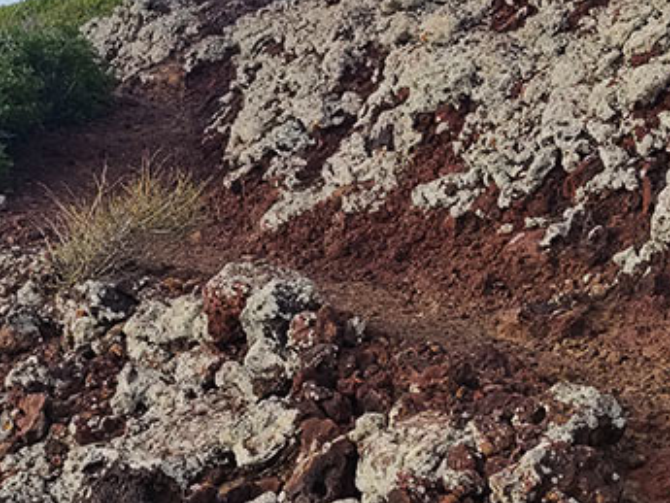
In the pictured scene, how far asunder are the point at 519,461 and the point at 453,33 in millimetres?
5348

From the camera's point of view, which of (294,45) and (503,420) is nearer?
(503,420)

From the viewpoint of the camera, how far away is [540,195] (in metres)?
6.79

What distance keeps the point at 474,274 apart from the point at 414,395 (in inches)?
82.3

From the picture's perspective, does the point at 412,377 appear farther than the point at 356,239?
No

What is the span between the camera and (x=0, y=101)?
9633 mm

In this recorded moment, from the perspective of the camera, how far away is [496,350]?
5283mm

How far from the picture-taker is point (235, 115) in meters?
9.85

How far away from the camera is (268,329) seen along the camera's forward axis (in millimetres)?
5004

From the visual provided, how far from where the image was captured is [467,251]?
6.76 metres

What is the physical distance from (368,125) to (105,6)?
25.3 ft

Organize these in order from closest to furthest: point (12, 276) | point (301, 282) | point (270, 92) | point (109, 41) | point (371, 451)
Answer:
point (371, 451) < point (301, 282) < point (12, 276) < point (270, 92) < point (109, 41)

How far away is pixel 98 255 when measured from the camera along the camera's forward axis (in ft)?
20.3

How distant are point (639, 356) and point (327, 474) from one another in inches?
76.0

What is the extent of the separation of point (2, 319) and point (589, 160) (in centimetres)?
342

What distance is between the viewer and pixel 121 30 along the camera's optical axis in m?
12.7

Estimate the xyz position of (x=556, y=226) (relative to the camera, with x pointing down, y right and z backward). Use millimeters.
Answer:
(-137, 1202, -6440)

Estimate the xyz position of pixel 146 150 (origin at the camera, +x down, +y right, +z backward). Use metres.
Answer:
(-0.88, -1.64, -9.81)

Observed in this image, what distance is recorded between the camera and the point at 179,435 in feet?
15.0

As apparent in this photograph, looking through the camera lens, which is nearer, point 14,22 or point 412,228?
point 412,228

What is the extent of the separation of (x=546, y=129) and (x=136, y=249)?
8.46 feet

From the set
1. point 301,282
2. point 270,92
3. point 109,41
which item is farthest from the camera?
point 109,41

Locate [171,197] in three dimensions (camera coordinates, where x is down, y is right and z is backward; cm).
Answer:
(-36, -110, -759)
